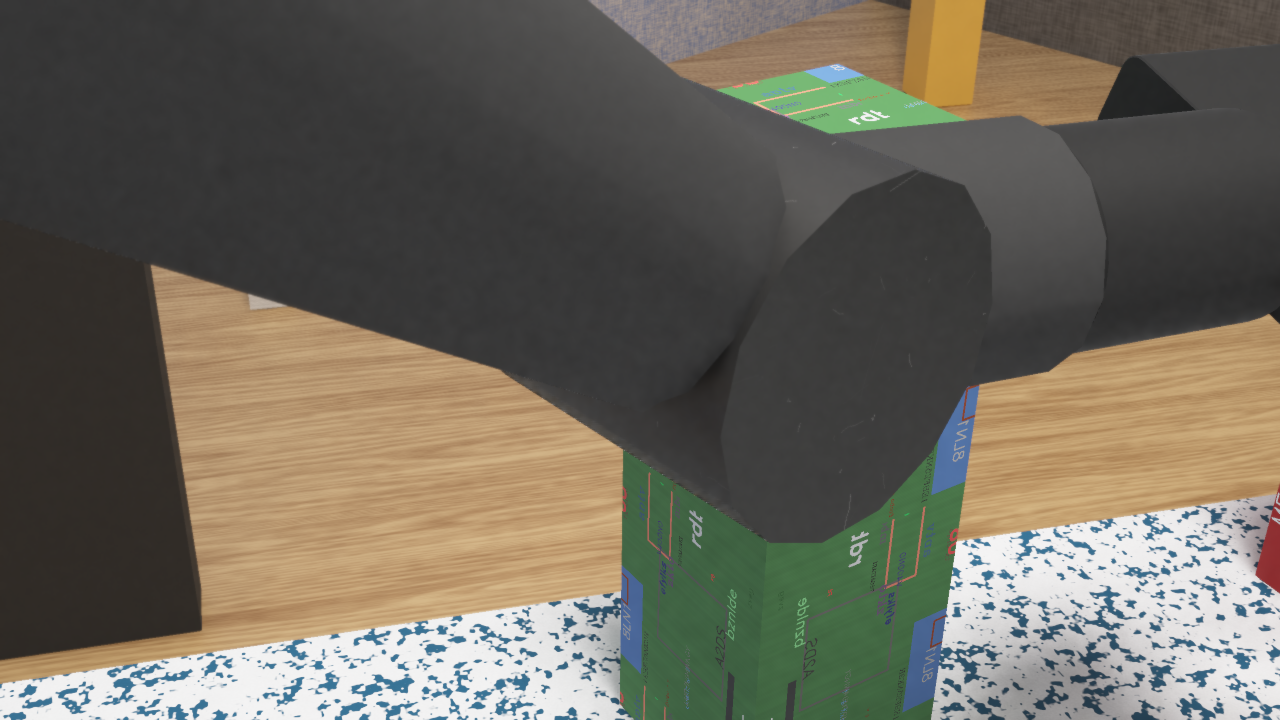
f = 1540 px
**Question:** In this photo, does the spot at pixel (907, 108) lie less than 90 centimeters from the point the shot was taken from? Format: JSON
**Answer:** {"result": true}

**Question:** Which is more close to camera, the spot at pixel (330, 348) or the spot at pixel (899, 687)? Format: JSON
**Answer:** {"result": "spot at pixel (899, 687)"}

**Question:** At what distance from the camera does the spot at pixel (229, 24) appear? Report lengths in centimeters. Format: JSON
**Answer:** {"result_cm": 12.5}

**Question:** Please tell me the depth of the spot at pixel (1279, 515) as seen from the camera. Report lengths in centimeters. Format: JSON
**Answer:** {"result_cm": 54.2}

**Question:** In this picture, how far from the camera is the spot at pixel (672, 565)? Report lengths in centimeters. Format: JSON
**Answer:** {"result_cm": 43.9}

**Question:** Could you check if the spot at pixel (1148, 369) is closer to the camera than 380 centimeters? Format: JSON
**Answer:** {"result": true}

